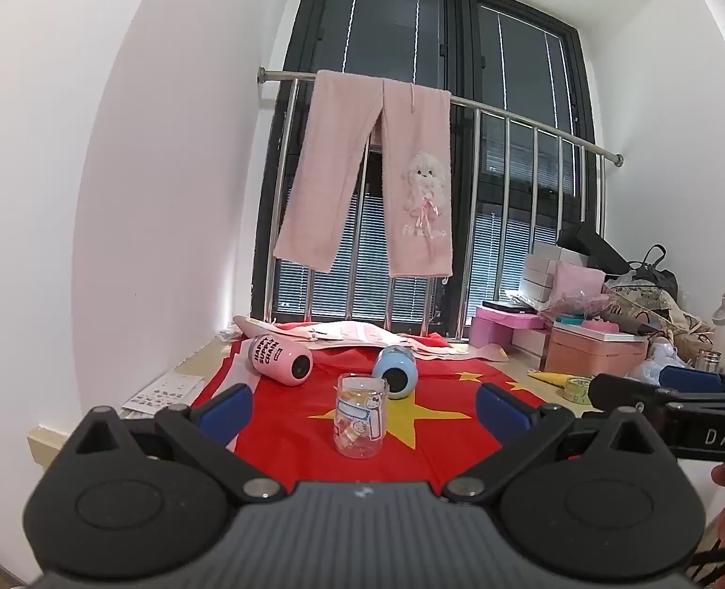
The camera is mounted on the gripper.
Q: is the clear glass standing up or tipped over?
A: standing upright
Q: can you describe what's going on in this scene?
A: a gripper is facing a ledge by a tall dark-framed window, where a few cups sit on a red cloth with yellow stars. pink pants hang over a metal railing behind them. boxes, bags and other clutter are piled up on the right.
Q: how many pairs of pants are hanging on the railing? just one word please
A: one
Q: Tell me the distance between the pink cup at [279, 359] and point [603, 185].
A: About 153.9 centimetres
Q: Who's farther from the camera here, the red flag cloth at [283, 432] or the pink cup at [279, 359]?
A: The pink cup
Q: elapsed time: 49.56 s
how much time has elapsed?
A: 49.56 s
